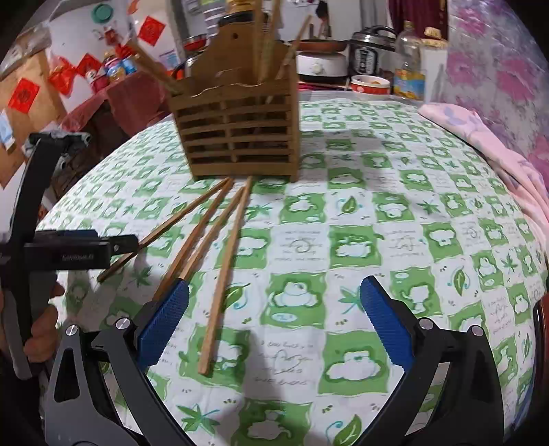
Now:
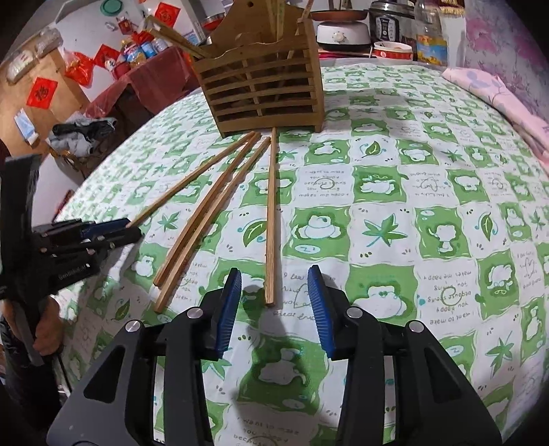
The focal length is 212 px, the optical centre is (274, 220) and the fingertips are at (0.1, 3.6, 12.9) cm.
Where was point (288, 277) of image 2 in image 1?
[265, 345]
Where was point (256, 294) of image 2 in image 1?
[236, 361]
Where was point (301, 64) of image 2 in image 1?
[281, 111]
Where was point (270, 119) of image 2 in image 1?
[244, 167]
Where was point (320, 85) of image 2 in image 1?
[297, 131]
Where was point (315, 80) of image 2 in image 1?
[293, 129]
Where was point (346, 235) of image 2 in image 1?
[322, 303]
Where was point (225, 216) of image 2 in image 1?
[200, 277]
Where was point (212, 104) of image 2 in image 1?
[186, 145]
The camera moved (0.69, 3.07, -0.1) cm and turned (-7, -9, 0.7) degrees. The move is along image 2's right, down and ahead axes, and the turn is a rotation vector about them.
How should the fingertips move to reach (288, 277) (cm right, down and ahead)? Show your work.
In image 1: (265, 345)
Lens distortion: too large to triangulate
Depth by eye: about 12.9 cm
Right of the camera = (x - centre x) * depth / focal length = (288 - 274) * 12.9 / 212 = 0.9 cm
Down from the camera = (y - centre y) * depth / focal length = (277 - 220) * 12.9 / 212 = 3.5 cm
Offset = (right, down, depth) - fingertips = (0.9, 3.5, 12.9) - (0.1, 3.6, 12.9) = (0.8, -0.1, 0.0) cm
Is that point where the fingertips would close? yes
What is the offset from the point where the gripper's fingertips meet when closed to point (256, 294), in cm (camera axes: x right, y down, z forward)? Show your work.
In image 1: (236, 361)
Lens distortion: too large to triangulate
Depth by eye: about 12.6 cm
Right of the camera: about -1.1 cm
Down from the camera: about 4.6 cm
Offset = (right, down, depth) - fingertips = (-1.1, 4.6, 12.6) - (0.1, 3.6, 12.9) = (-1.2, 1.0, -0.3) cm
Is that point where the fingertips would close? yes
